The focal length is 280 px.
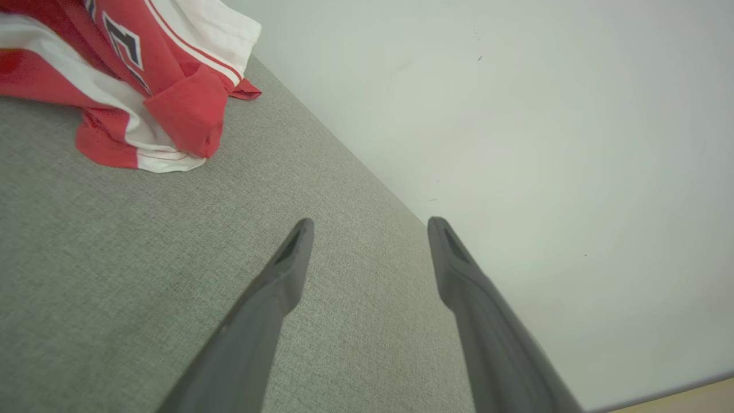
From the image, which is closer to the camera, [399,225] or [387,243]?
[387,243]

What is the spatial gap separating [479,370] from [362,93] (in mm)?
554

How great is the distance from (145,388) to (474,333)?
0.511 ft

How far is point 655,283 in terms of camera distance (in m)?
0.74

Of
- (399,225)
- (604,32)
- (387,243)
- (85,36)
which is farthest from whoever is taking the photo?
(604,32)

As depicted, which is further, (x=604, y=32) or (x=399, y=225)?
(x=604, y=32)

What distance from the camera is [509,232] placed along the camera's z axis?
2.249ft

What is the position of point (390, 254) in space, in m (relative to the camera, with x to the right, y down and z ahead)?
(0.028, 0.044, 0.338)

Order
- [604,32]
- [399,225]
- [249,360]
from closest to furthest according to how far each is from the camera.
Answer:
[249,360]
[399,225]
[604,32]

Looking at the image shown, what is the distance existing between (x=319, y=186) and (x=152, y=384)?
0.22 meters

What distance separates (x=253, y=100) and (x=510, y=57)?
457mm

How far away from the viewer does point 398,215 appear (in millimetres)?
429

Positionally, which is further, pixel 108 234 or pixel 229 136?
pixel 229 136

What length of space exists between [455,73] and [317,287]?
47.9 cm

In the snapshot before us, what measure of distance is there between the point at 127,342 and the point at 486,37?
612mm

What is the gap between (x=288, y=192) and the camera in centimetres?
26.2

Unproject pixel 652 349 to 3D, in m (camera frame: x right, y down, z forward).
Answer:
(0.971, 0.448, 0.890)

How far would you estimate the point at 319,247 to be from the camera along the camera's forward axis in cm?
25.3

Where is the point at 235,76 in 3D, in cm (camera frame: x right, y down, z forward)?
(-10.0, -10.6, 20.4)

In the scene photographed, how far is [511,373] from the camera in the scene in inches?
2.22

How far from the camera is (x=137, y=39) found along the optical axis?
0.453ft

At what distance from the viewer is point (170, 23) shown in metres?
0.19

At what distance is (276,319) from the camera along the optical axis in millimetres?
76
